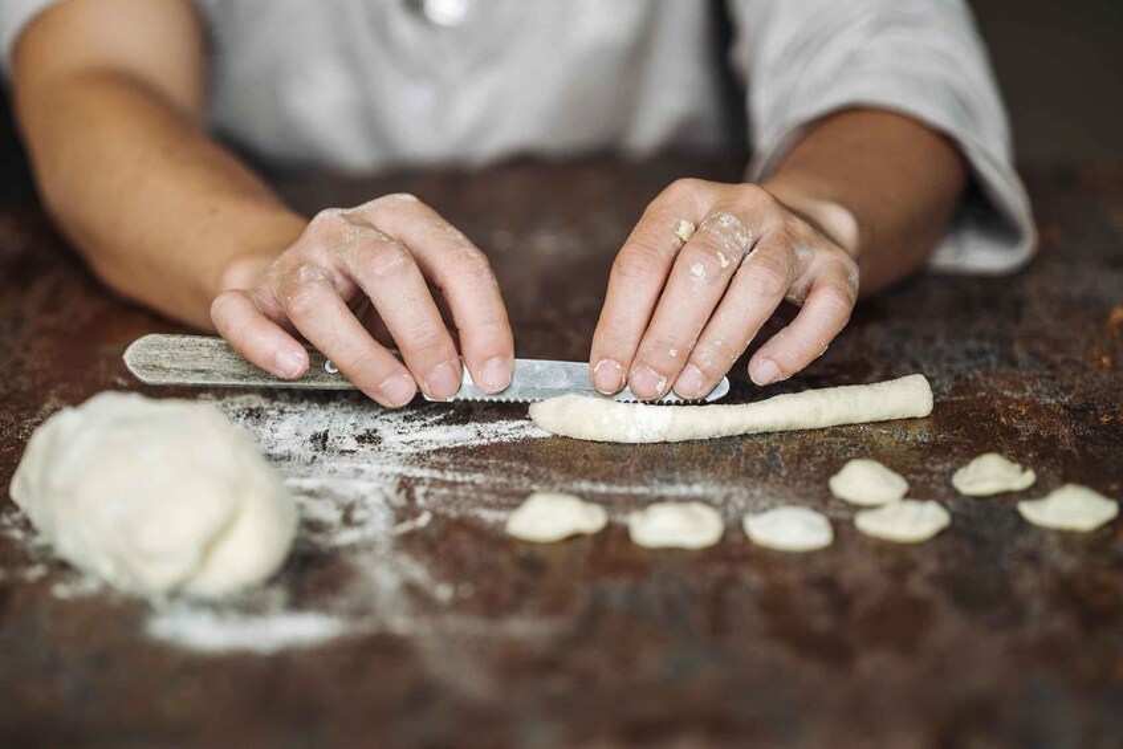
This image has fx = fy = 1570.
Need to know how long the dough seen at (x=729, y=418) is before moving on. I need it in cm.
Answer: Around 13.7 cm, longest side.
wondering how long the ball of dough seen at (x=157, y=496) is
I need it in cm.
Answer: It's 8.4 cm long.
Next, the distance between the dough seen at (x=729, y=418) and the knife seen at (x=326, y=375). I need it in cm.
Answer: The distance is about 14.3 cm.
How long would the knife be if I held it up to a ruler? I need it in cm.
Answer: Around 21.3 cm long.
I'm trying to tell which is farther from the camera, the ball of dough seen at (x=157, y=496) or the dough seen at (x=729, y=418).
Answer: The more distant is the dough.
